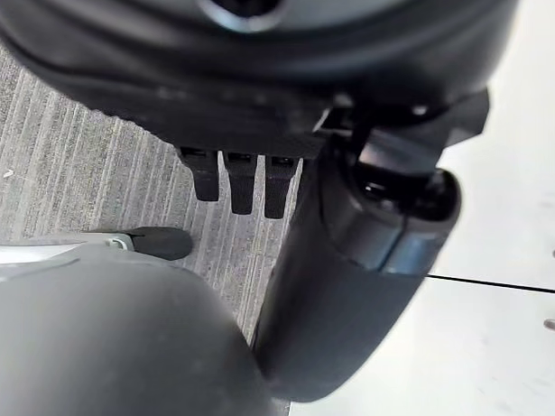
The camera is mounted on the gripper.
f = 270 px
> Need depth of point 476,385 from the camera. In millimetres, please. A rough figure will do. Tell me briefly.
Close to 270 mm.
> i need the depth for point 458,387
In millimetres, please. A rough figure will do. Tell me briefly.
I'd say 288 mm.
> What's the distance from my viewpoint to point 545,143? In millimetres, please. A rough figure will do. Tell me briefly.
Its depth is about 255 mm.
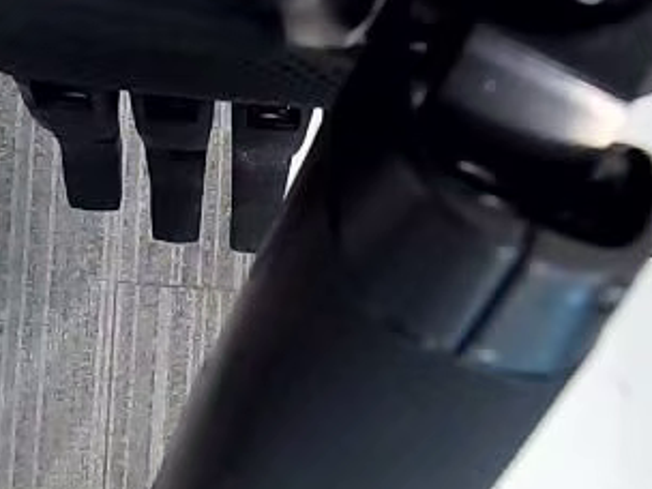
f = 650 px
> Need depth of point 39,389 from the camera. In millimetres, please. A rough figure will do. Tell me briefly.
Close to 558 mm.
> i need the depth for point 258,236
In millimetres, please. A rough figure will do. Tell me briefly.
I'd say 141 mm.
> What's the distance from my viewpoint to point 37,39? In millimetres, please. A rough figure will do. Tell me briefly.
Its depth is about 68 mm.
